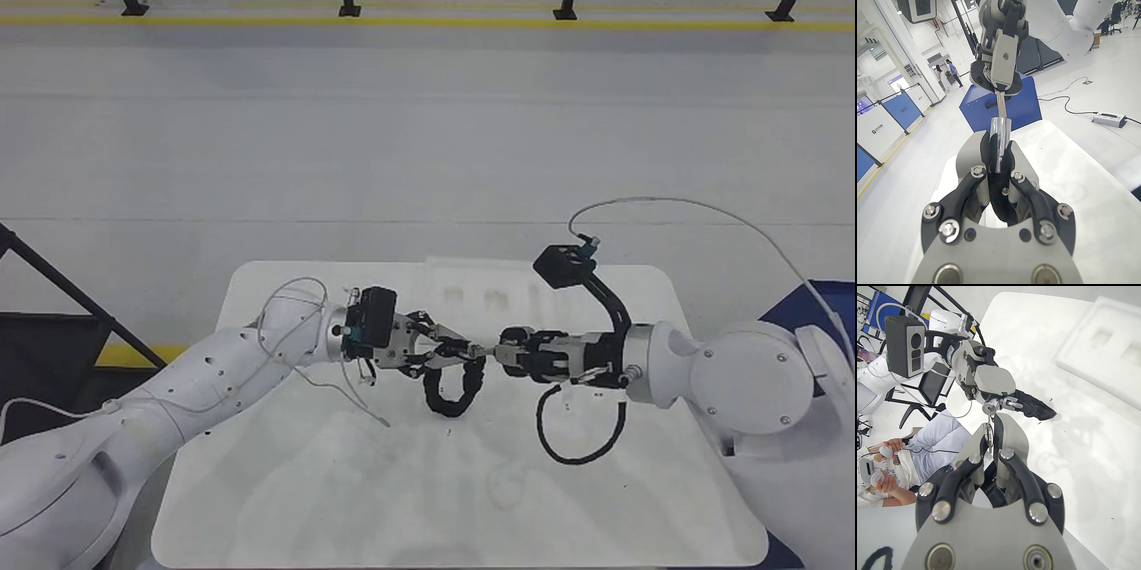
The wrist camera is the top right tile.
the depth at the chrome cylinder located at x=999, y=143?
About 0.4 feet from the camera.
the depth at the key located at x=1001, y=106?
About 0.4 feet from the camera.
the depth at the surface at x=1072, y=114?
About 5.4 feet from the camera.
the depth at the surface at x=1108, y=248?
About 0.7 feet from the camera.
